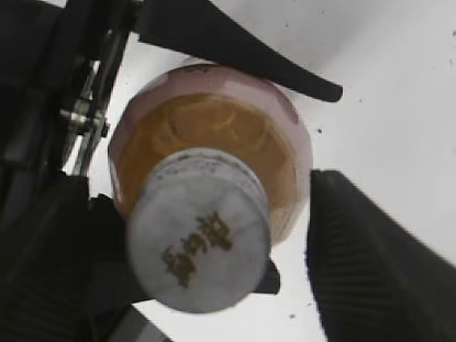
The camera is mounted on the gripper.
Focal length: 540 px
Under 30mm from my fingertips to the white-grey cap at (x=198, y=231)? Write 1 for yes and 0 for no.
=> 1
